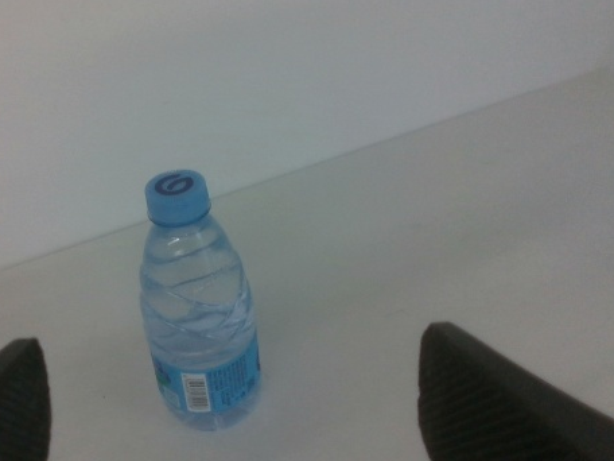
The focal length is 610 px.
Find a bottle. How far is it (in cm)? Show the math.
Location: (199, 313)
Edge pixels: (142, 308), (249, 290)
Span in the image = sqrt((249 - 142)^2 + (308 - 290)^2) = 109 px
Real span: about 6.1 cm
Distance = focal length * real span / span in the image = 610 * 6.1 / 109 = 34.1 cm
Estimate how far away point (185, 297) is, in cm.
31.8
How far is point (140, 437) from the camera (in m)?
0.393
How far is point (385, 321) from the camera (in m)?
0.459
